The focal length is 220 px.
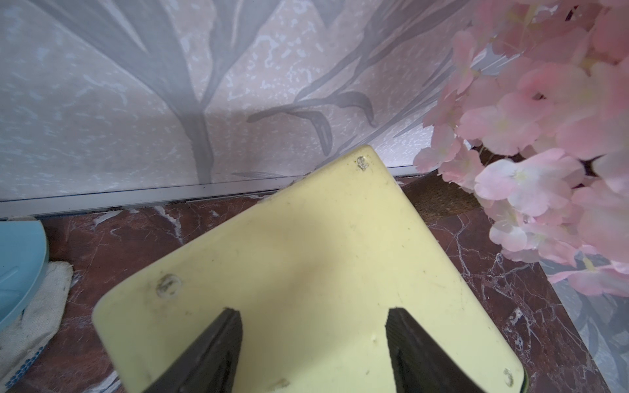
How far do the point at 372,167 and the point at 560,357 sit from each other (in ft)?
2.226

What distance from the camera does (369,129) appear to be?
0.375m

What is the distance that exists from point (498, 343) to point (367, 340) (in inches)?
3.96

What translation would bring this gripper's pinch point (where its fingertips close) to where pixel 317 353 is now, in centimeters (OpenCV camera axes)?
(0.2, 2.2, 1.2)

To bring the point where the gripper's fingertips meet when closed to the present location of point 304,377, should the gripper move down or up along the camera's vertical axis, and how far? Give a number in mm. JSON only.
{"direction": "down", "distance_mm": 29}

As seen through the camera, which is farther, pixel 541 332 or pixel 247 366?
pixel 541 332

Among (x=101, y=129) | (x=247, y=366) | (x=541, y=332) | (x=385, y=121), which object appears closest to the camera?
(x=247, y=366)

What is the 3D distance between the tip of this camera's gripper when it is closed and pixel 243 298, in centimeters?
3.5

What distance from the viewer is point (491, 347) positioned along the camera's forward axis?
14.3cm

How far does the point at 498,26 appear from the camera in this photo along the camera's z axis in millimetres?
138

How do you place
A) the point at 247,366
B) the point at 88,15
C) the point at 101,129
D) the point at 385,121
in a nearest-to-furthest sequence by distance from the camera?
the point at 247,366 → the point at 88,15 → the point at 101,129 → the point at 385,121

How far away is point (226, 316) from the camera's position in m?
0.087

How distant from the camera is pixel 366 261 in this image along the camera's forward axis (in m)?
0.135

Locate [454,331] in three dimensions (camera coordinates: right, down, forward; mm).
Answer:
(90, 80, 139)

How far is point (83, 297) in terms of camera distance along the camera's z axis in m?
0.253

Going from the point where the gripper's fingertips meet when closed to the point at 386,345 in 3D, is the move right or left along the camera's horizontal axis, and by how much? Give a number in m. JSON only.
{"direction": "right", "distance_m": 0.040}

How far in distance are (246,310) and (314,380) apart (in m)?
0.044

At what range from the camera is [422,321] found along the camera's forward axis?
5.26 inches

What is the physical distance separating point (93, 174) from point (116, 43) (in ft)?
0.631

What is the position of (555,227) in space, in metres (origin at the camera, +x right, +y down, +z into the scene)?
(0.148, 0.018, 0.133)

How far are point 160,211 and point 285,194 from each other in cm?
27.2

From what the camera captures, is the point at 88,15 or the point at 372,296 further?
the point at 88,15

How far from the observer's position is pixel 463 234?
51.8 cm

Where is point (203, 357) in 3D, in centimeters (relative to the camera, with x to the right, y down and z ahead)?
(-3.4, 4.7, 6.8)

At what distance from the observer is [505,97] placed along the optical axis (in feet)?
0.417

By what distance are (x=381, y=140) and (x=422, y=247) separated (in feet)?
0.994

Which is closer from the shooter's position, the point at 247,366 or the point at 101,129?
the point at 247,366
